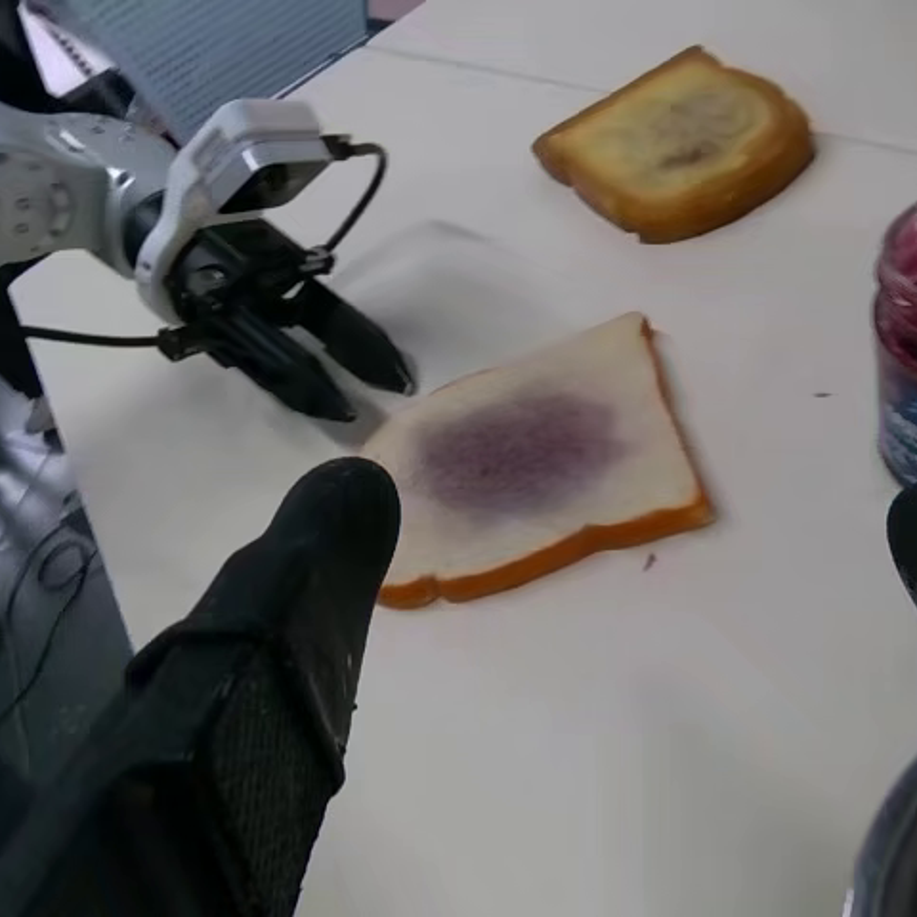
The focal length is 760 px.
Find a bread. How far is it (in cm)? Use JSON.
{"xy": [700, 142], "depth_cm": 36.2}
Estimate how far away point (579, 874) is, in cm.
19.9
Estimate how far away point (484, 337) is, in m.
0.351
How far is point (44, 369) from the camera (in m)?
0.488
